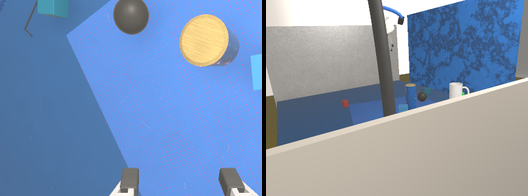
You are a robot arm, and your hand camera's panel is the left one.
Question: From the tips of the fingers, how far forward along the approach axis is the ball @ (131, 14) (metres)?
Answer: 0.320 metres

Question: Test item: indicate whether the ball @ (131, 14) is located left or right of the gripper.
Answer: left

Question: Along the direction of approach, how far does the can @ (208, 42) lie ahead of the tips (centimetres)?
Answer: 18.6 centimetres

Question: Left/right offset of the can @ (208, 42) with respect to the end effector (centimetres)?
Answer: 4.7 centimetres right

